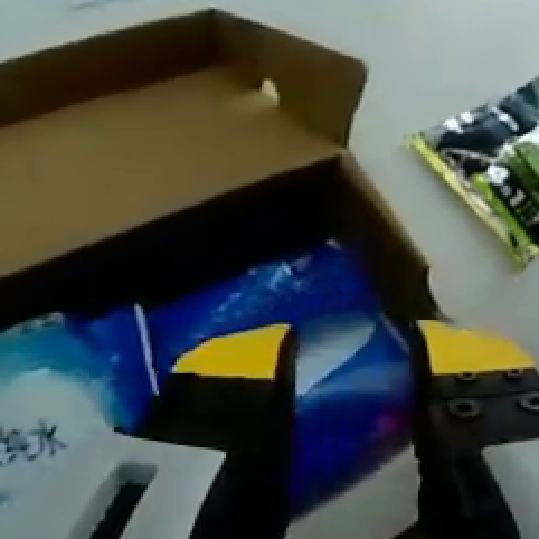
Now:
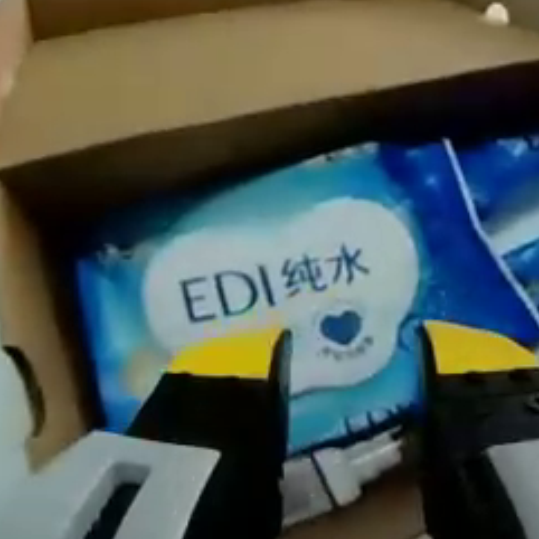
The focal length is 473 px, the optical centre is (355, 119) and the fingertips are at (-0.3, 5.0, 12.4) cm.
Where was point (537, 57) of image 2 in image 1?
[297, 163]
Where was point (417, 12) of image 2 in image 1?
[189, 101]
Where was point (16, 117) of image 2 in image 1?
out of view
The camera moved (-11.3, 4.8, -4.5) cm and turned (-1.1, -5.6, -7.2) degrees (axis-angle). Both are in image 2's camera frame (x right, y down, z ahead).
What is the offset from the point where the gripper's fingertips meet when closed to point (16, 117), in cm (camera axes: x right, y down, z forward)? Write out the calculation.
Match in image 1: out of view, so can't triangulate
Depth by eye: about 15.5 cm
Right of the camera: about -13.7 cm
Down from the camera: about -0.1 cm
Offset = (right, down, depth) - fingertips = (-13.7, -0.1, 15.5) - (-0.3, 5.0, 12.4) = (-13.4, -5.1, 3.1) cm
Between the fingers? no
